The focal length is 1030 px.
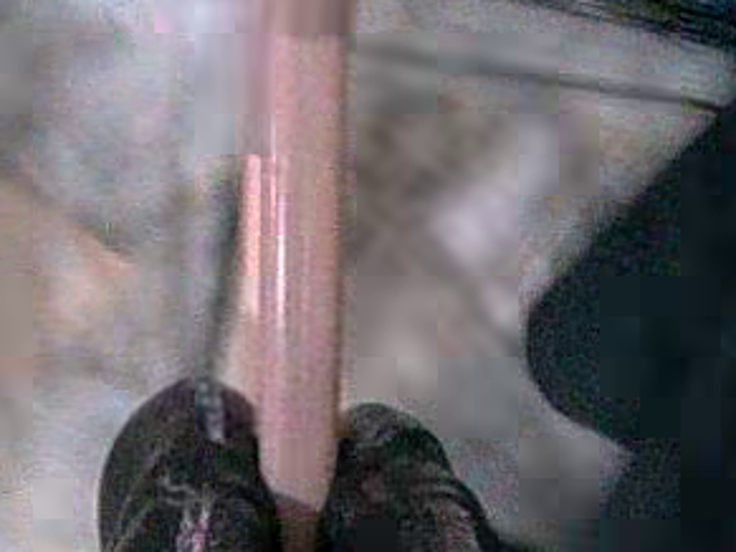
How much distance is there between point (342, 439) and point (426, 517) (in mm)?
14

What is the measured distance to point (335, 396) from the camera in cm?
8.3

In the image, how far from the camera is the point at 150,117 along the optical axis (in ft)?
3.40

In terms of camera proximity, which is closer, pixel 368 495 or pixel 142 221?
pixel 368 495

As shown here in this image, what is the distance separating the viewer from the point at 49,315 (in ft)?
2.87

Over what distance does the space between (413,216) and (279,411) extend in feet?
3.11

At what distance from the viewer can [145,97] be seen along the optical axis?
105.1 cm

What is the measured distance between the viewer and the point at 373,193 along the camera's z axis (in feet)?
3.39

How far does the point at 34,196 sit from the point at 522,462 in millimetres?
507

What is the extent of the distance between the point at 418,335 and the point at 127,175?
318mm

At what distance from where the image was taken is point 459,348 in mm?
944

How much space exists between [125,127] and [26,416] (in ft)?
1.11

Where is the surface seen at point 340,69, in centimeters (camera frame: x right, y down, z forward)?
(-0.2, -1.6, 8.1)

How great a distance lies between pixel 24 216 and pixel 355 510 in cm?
91.9

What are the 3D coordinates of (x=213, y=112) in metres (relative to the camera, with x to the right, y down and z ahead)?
(-0.159, -0.165, 1.056)

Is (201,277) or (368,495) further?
(201,277)

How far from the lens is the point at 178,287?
92.0 cm

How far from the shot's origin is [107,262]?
3.019ft

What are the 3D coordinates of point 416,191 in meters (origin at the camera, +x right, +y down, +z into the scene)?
(0.044, -0.081, 1.046)

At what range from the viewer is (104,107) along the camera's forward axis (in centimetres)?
103.3
